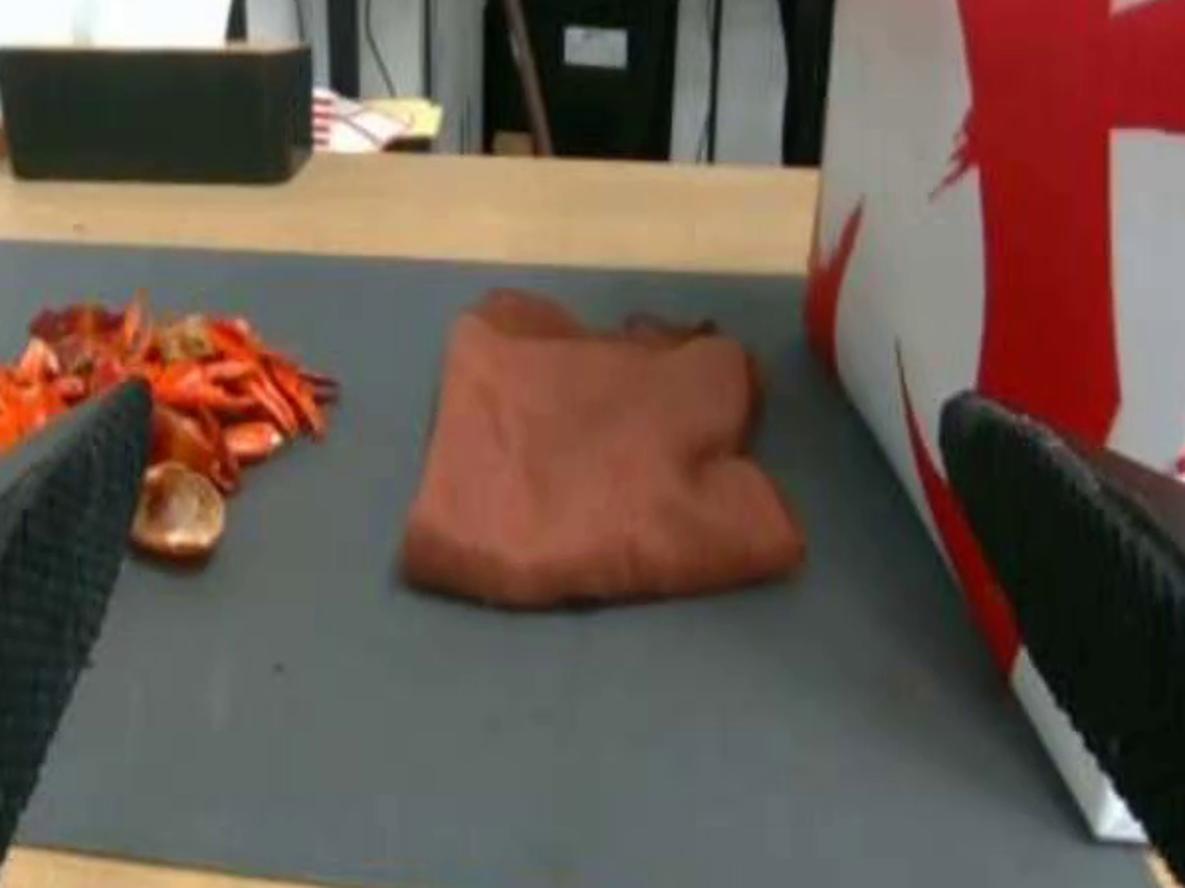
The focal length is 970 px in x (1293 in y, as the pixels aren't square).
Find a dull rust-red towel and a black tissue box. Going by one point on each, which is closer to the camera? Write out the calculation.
Dull rust-red towel: at (593, 472), depth ≈ 34.2 cm
Black tissue box: at (171, 115), depth ≈ 75.9 cm
Compare the depths: 34.2 < 75.9
Closer to the camera: dull rust-red towel
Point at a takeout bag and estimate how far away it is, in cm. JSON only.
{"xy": [1114, 175], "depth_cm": 23.2}
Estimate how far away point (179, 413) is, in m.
0.39
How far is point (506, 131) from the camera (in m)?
2.81
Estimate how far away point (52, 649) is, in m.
0.10
